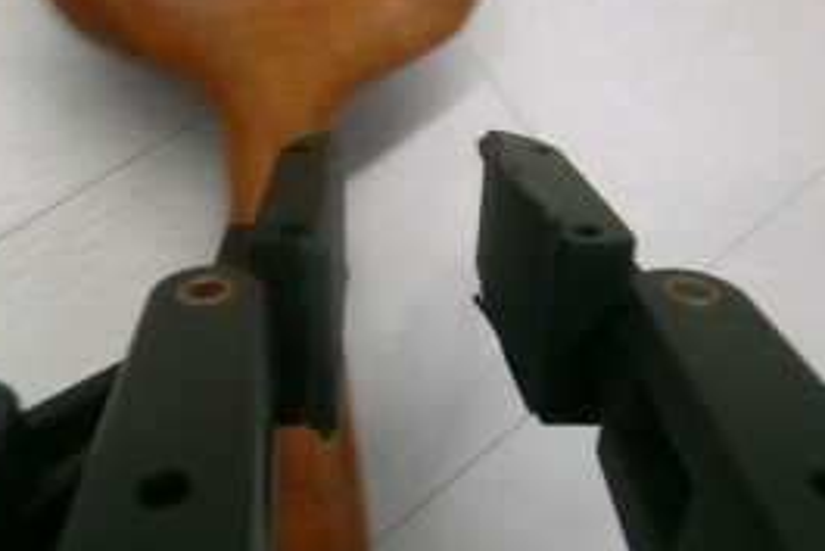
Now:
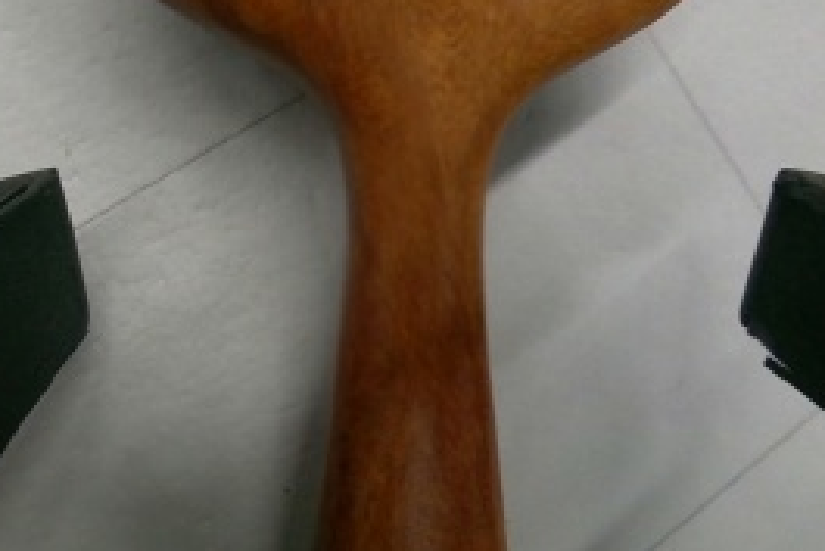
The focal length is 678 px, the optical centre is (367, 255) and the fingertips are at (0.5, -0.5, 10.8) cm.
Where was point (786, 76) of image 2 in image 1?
[584, 86]
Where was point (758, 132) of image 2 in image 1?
[562, 128]
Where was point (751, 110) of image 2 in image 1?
[557, 112]
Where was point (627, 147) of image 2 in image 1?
[460, 143]
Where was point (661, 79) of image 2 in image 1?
[487, 91]
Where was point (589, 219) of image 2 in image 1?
[431, 197]
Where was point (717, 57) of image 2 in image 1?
[530, 73]
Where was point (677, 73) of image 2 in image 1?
[499, 86]
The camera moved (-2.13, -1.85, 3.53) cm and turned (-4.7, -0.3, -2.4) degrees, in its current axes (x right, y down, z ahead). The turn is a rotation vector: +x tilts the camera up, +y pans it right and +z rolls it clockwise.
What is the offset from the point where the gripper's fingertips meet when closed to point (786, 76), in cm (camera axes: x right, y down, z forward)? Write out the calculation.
In image 1: (584, 86)
Lens distortion: small
With the camera's turn undone = (584, 86) rotated by (4.7, 0.3, 2.4) degrees = (601, 35)
Shift in x = 601 − 786 = -185 px
Pixels from centre = 601 − 367 = 234 px
Depth = (focal length × move right − pixels from centre × move ahead) ÷ shift = (678 × (-2.13) − 234 × 3.53) ÷ (-185) = (-1444.14 − 826.02) ÷ (-185) = -2270.16 ÷ (-185) = 12.3 cm
Right of the camera = (x − centre x) × depth ÷ focal length = (786 − 367) × 12.3 ÷ 678 = 7.6 cm
Down from the camera = (y − centre y) × depth ÷ focal length = (76 − 255) × 12.3 ÷ 678 = -3.2 cm
Offset = (right, down, depth) − fingertips = (7.6, -3.2, 12.3) − (0.5, -0.5, 10.8) = (7.1, -2.7, 1.5) cm
Between the fingers? no
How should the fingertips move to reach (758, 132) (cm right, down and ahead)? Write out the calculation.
In image 1: (562, 128)
Lens distortion: small
With the camera's turn undone = (562, 128) rotated by (4.7, 0.3, 2.4) degrees = (576, 78)
Shift in x = 576 − 758 = -182 px
Pixels from centre = 576 − 367 = 209 px
Depth = (focal length × move right − pixels from centre × move ahead) ÷ shift = (678 × (-2.13) − 209 × 3.53) ÷ (-182) = (-1444.14 − 737.77) ÷ (-182) = -2181.91 ÷ (-182) = 12.0 cm
Right of the camera = (x − centre x) × depth ÷ focal length = (758 − 367) × 12.0 ÷ 678 = 6.9 cm
Down from the camera = (y − centre y) × depth ÷ focal length = (132 − 255) × 12.0 ÷ 678 = -2.2 cm
Offset = (right, down, depth) − fingertips = (6.9, -2.2, 12.0) − (0.5, -0.5, 10.8) = (6.4, -1.7, 1.2) cm
Between the fingers? no
